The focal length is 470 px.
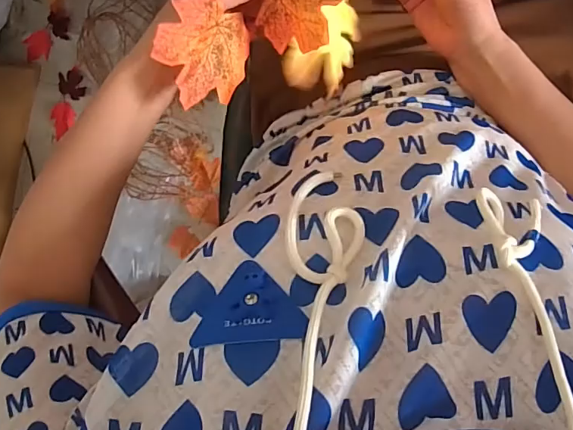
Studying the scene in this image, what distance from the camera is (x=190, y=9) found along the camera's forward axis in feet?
0.903

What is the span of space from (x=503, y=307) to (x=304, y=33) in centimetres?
21.0

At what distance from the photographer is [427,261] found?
224mm

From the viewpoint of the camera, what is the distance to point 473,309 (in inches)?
7.80

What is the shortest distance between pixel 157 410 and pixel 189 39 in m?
0.220

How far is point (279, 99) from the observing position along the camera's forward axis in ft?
1.456

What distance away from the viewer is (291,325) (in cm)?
21.1

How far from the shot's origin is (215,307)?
0.743 ft

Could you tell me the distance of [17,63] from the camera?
3.664ft

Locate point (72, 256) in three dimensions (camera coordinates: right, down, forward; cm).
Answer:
(-15.7, 3.1, 31.6)

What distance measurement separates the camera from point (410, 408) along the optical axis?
17.6 centimetres

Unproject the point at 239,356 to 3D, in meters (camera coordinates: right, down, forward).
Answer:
(-0.022, 0.064, 0.204)

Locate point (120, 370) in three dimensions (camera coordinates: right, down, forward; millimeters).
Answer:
(-81, 74, 205)

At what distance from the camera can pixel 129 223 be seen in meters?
1.066
